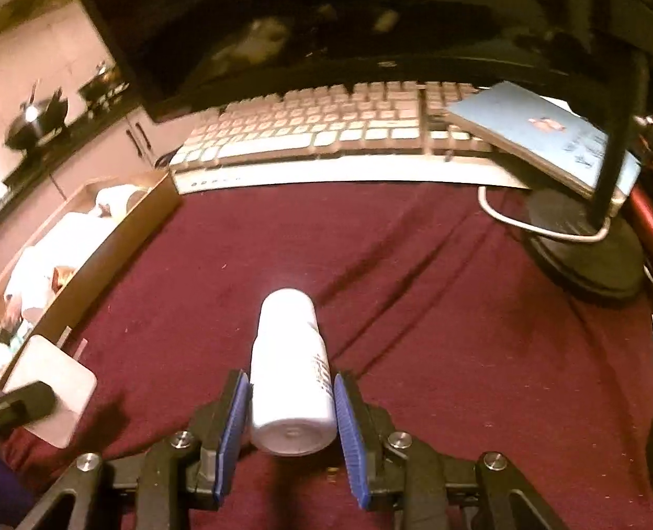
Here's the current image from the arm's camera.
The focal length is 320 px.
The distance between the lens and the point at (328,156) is 29 centimetres.
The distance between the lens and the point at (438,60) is 29 centimetres.
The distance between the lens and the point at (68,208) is 34 centimetres.
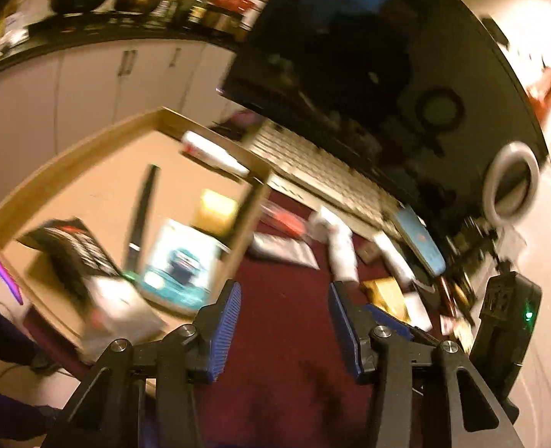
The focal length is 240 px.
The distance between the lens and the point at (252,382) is 16 centimetres.
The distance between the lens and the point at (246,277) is 23 centimetres.
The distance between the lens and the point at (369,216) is 41 centimetres.
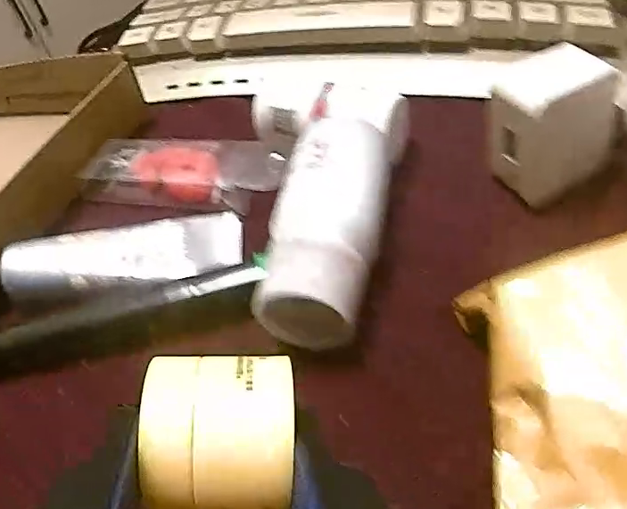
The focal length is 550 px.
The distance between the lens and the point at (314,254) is 15 centimetres.
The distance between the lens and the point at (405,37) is 25 centimetres.
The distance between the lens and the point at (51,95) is 30 centimetres.
